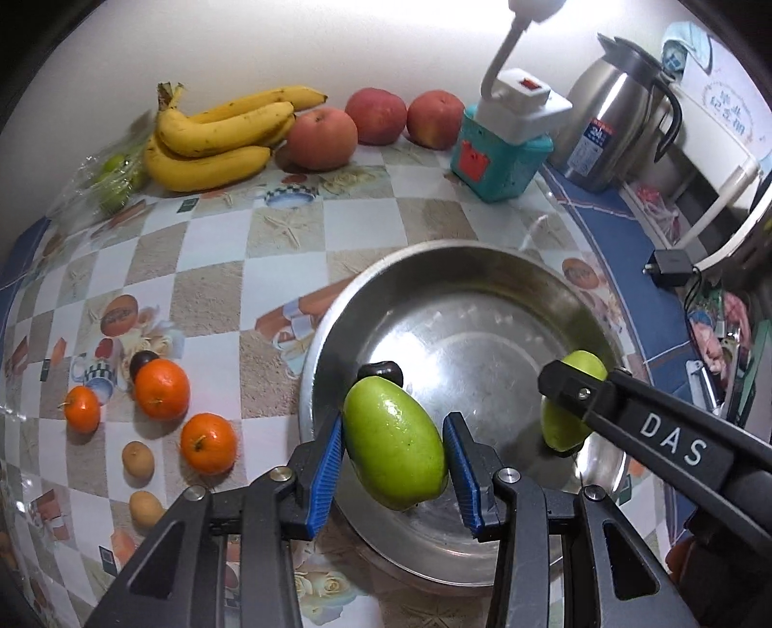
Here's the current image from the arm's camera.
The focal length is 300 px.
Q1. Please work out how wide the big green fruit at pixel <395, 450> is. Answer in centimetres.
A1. about 3.3 cm

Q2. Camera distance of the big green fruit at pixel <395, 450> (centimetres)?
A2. about 9.4 cm

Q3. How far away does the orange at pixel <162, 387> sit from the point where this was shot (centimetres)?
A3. about 13.6 cm

